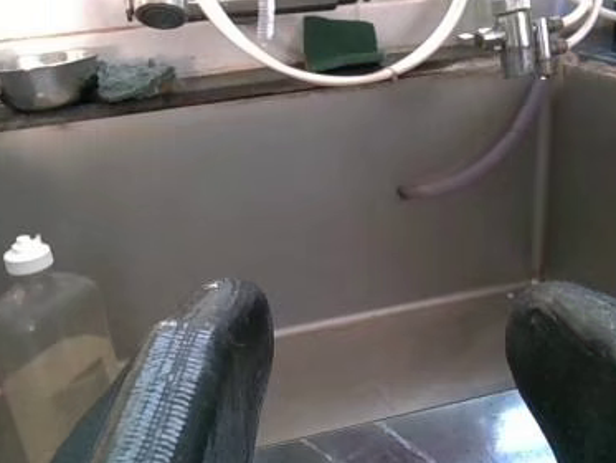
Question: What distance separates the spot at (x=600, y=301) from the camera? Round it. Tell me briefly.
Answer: 8 cm, roughly.

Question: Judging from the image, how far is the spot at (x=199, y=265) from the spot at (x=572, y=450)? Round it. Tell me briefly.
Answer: Somewhere around 49 cm.

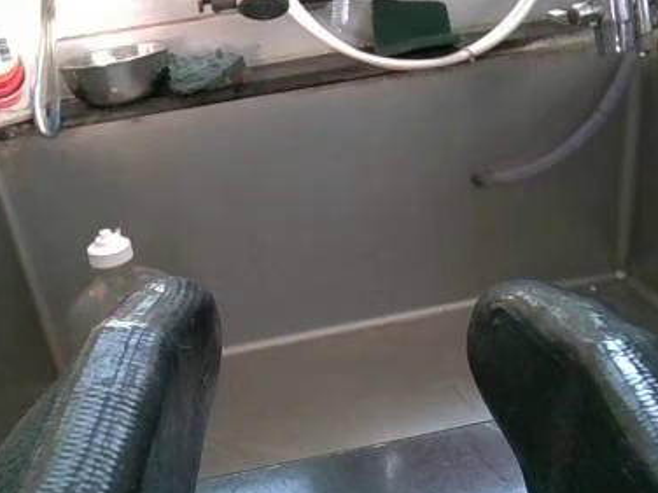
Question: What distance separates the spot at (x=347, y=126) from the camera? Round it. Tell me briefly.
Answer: 55 cm, roughly.

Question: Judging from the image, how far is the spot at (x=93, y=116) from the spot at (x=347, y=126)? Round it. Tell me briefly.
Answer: Somewhere around 19 cm.

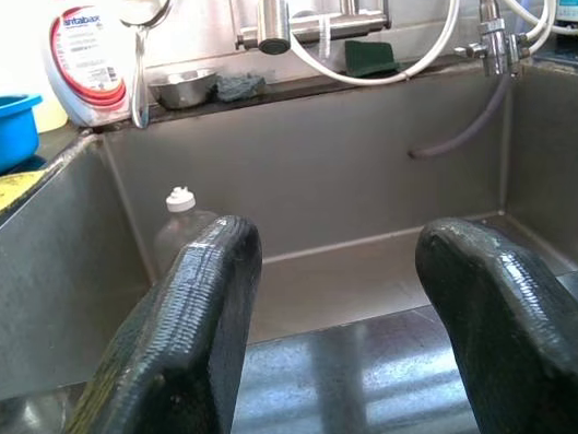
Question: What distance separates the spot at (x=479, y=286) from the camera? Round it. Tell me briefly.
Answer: 7 cm, roughly.

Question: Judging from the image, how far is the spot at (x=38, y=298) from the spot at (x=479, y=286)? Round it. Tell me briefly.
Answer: Somewhere around 33 cm.

